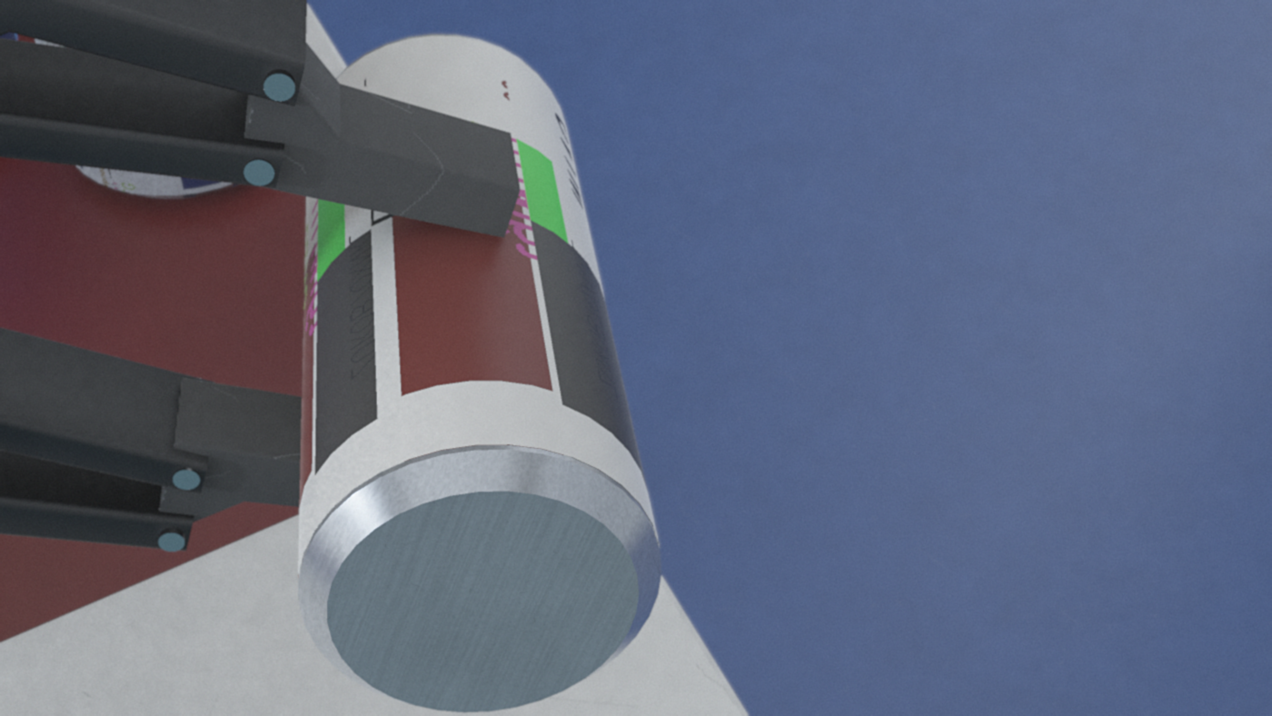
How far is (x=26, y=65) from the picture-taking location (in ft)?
0.842

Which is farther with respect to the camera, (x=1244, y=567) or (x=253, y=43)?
(x=1244, y=567)

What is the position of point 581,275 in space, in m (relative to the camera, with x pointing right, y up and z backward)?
(-0.009, 0.014, -0.281)

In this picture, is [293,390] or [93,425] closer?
[93,425]

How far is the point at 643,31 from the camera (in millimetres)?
1796

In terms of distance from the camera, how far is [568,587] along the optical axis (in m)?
0.242

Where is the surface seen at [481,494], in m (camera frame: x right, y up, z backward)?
(-0.021, -0.019, -0.229)

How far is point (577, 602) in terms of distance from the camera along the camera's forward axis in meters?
0.244

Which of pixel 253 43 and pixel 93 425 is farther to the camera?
pixel 93 425

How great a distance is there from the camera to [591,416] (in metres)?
0.246

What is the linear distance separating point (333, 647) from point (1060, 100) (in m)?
1.575

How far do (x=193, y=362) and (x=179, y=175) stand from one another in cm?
18.3

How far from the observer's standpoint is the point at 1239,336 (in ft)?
4.803

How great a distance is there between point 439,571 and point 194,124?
0.079 meters

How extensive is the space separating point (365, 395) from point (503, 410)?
23 mm

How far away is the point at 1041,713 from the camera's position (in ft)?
3.888

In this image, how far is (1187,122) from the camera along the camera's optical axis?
5.537 ft

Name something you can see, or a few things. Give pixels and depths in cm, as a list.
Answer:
- can [468, 422]: 23.4 cm
